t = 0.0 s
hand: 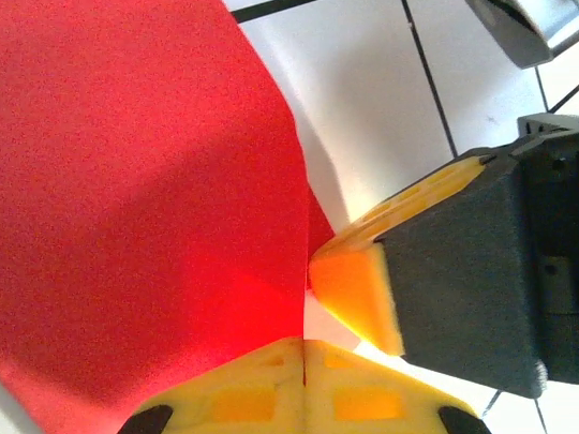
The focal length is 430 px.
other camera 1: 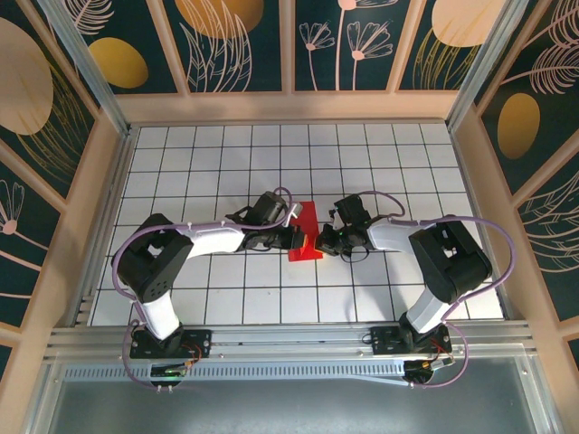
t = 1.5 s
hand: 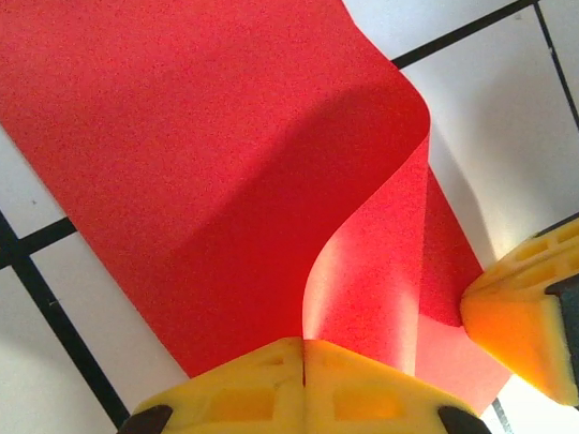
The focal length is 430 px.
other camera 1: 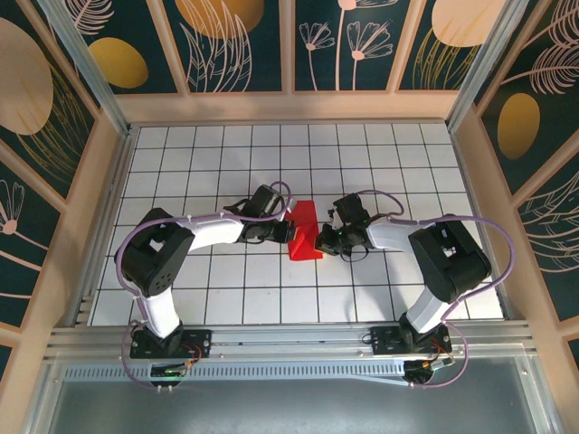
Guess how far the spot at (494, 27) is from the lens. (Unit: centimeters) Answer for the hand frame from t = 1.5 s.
15.7

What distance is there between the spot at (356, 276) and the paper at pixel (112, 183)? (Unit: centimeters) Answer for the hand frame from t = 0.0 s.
7.0

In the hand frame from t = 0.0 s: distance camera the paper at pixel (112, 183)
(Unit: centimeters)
10.8

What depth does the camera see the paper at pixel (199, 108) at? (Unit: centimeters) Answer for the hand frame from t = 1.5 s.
10.9

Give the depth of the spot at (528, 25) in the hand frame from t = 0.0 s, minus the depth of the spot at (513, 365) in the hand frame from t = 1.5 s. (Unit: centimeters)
-2.9

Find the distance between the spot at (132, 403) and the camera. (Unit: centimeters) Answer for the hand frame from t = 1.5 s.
10.1

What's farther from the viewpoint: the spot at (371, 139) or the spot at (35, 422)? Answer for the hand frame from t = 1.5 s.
spot at (371, 139)

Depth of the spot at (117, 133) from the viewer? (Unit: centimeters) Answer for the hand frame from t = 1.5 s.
10.0

